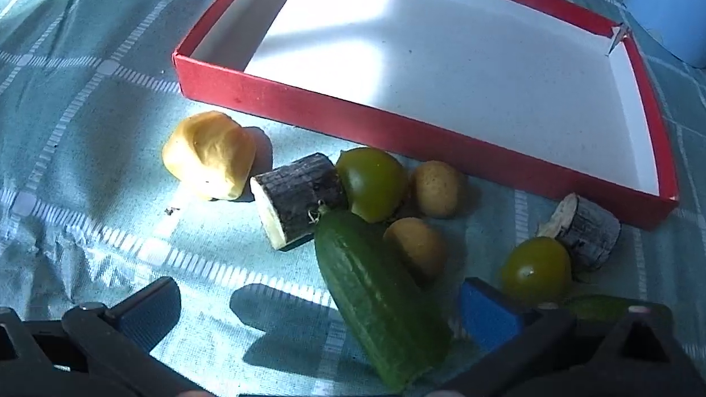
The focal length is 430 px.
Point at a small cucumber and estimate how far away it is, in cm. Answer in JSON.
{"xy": [398, 326], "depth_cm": 14.8}
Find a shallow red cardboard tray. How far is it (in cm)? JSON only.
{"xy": [231, 33], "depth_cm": 27.6}
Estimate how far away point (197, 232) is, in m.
0.197
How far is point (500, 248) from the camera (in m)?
0.204
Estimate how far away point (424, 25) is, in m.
0.298
